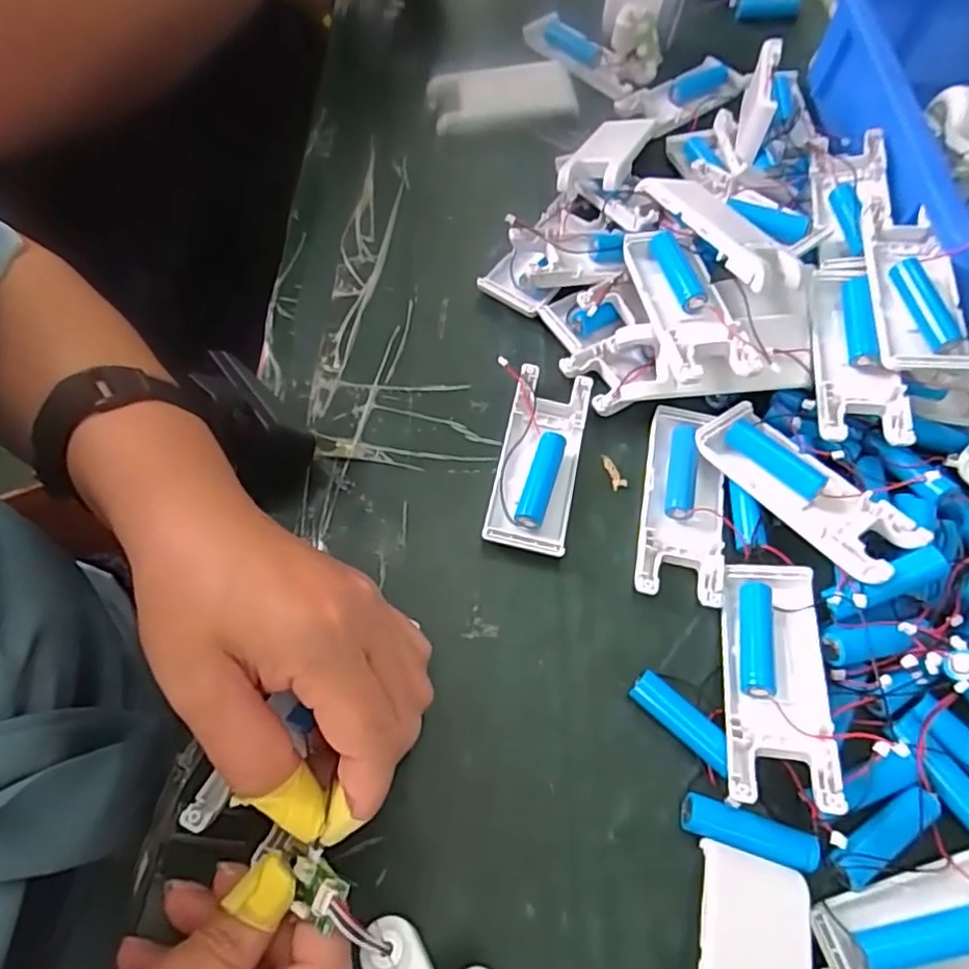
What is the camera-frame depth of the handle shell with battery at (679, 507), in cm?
32.1
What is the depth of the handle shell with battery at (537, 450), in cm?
32.9
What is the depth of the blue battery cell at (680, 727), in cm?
27.4
